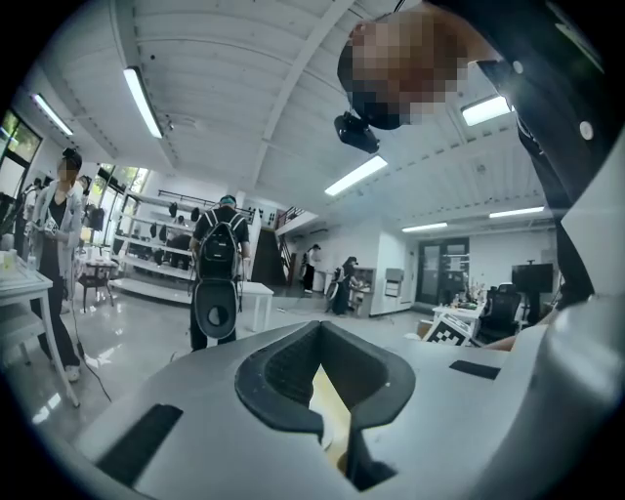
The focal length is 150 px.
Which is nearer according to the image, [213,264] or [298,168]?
[213,264]

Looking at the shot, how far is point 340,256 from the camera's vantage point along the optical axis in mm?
4636

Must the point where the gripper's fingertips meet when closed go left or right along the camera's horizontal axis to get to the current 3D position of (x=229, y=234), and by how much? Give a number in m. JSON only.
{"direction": "left", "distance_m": 0.705}

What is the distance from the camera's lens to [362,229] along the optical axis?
4212 millimetres

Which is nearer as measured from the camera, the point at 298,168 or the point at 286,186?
the point at 298,168

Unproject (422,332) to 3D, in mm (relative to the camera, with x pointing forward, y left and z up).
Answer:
(1708, -1543, -1234)

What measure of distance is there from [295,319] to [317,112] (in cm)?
331.6

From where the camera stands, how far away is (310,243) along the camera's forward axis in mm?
5878

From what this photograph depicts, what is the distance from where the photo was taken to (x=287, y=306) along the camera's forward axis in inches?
131.67

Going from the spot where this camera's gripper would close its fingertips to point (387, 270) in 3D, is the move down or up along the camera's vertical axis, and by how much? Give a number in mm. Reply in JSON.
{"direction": "down", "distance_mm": 517}

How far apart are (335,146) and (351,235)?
2.922 meters

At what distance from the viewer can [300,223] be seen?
16.555ft

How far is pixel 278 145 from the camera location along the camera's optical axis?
5.794ft

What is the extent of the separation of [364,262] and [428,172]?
8.679 feet

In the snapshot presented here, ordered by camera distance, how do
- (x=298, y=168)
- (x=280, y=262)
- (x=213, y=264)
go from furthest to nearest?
(x=280, y=262)
(x=298, y=168)
(x=213, y=264)

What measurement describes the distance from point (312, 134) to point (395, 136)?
42.88 inches

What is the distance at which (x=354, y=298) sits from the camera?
365.9cm

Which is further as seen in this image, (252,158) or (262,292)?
(252,158)

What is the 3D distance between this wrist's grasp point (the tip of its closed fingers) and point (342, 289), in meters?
3.661

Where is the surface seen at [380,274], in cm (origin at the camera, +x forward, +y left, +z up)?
(371.0, -169.3, -71.1)

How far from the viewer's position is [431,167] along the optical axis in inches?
71.61

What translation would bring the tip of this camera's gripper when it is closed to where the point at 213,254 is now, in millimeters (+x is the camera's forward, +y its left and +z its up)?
(904, 811, 5)

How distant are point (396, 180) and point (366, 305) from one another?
289.2cm

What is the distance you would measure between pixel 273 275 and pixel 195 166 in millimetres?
4260

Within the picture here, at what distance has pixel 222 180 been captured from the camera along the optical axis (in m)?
2.771

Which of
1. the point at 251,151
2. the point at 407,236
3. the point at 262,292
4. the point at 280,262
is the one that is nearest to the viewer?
the point at 262,292

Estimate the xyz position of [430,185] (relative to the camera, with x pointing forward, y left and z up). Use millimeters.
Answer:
(2224, -2112, 1178)
